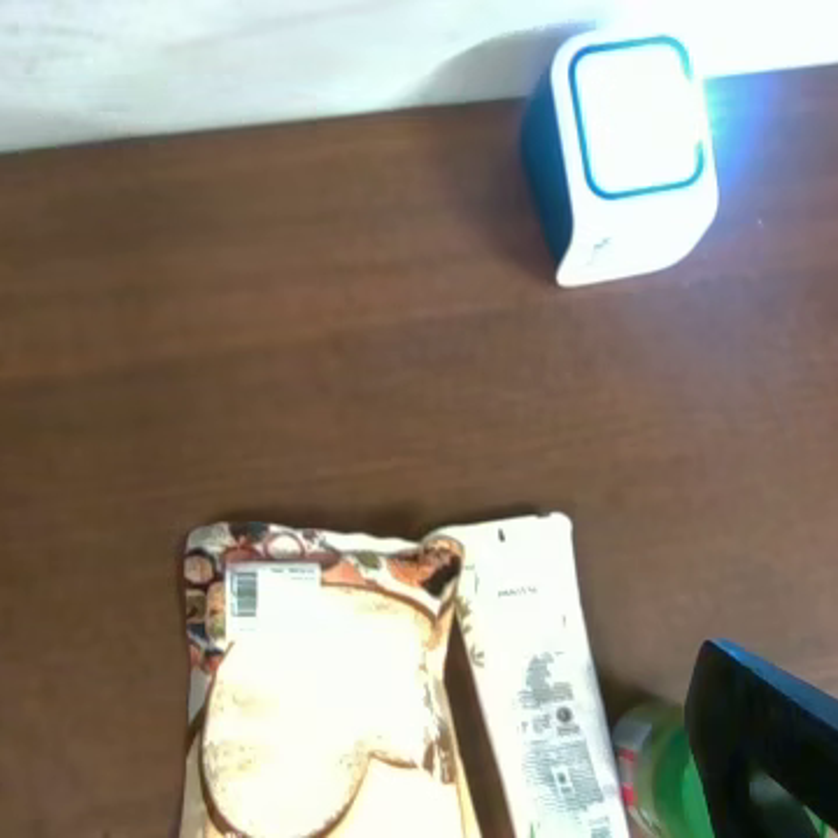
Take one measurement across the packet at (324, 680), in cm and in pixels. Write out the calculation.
Actual size: about 12.8 cm
Edge pixels: (189, 680), (441, 680)
Size in the image = 441 - 189 = 252 px
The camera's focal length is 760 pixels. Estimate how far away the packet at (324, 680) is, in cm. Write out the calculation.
Depth = focal length * actual size / size in the image = 760 * 12.8 / 252 = 38.6 cm
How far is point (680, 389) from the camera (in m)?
0.46
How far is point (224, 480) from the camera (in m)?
0.43
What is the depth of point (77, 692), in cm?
39.3
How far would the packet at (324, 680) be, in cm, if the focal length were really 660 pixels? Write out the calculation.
Depth = focal length * actual size / size in the image = 660 * 12.8 / 252 = 33.5 cm
